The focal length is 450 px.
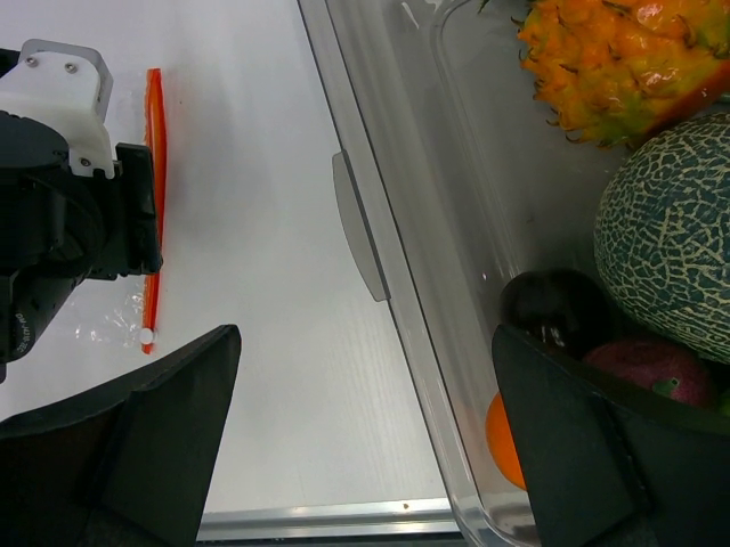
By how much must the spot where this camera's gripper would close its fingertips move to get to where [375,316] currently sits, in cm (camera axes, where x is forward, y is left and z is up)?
(20.0, -0.7, -1.0)

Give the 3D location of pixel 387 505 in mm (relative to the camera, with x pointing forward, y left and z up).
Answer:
(352, -14, -180)

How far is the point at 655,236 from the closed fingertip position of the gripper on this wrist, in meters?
0.13

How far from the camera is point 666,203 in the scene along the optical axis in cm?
18.2

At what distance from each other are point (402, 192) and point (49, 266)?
22.8 centimetres

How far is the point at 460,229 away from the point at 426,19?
157 millimetres

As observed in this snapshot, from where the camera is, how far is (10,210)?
8.08 inches

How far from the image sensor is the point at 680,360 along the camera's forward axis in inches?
7.35

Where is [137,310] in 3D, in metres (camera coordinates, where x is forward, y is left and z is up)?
(0.438, 0.229, -0.032)

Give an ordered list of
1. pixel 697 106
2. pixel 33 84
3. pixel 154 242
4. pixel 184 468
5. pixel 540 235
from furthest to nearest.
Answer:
pixel 154 242, pixel 540 235, pixel 33 84, pixel 697 106, pixel 184 468

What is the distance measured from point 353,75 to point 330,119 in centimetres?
9.4

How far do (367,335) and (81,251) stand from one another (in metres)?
0.20

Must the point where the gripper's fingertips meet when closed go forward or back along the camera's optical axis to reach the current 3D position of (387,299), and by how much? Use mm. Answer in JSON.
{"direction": "forward", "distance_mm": 101}

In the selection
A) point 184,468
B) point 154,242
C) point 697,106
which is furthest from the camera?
point 154,242

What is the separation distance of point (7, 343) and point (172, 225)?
0.22 metres

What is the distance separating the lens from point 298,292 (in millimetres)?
373

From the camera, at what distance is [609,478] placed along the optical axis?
0.08 meters

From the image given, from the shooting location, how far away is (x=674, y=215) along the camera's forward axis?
17.9 centimetres

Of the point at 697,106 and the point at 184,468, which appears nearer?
the point at 184,468

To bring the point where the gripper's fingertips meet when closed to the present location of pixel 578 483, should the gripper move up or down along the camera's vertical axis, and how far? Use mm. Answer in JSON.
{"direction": "down", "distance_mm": 23}

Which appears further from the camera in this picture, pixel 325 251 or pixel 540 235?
pixel 325 251

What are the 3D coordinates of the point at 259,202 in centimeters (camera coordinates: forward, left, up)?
(38.3, 9.4, 6.5)

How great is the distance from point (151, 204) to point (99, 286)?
198 millimetres

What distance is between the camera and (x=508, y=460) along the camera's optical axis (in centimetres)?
25.2

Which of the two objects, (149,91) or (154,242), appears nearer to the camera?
(154,242)

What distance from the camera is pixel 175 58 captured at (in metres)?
0.41

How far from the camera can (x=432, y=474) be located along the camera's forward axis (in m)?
0.34
